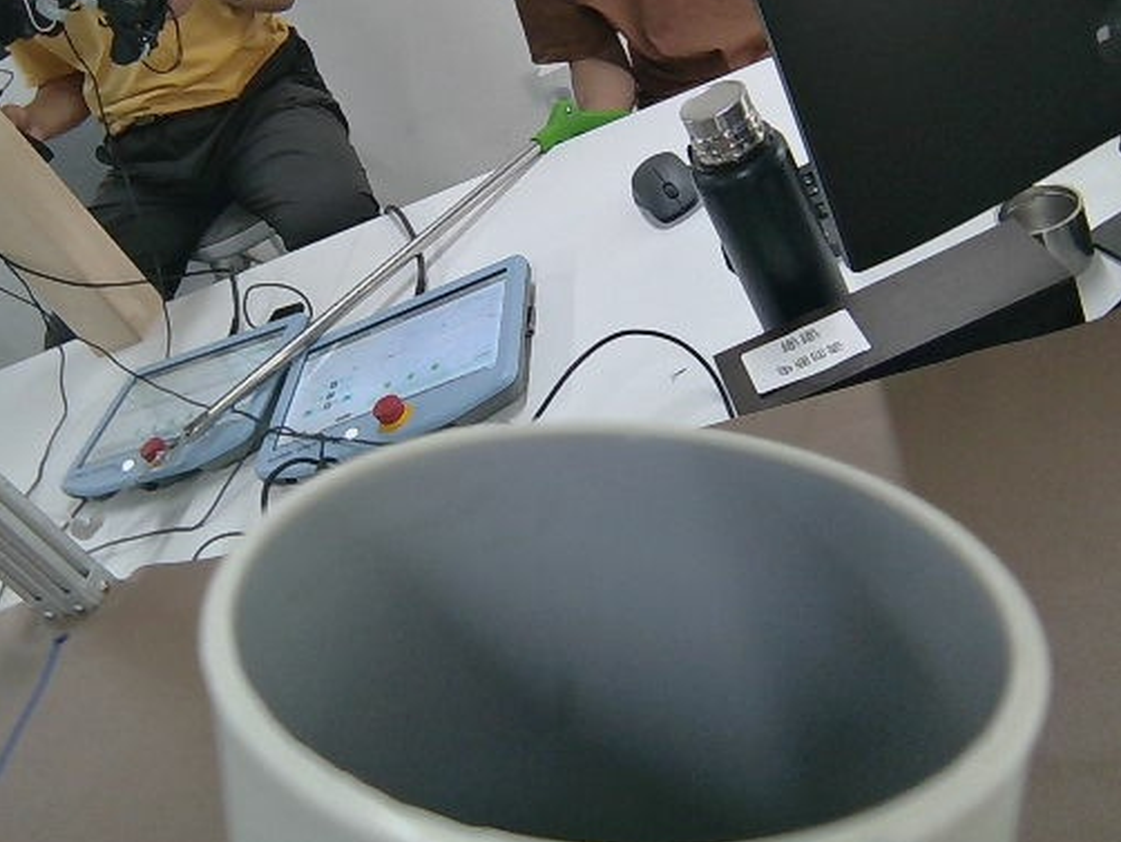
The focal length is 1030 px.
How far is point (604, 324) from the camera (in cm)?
98.0
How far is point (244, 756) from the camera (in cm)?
8.9
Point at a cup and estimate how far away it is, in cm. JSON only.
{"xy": [499, 639], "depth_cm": 14.8}
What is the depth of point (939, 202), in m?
0.624
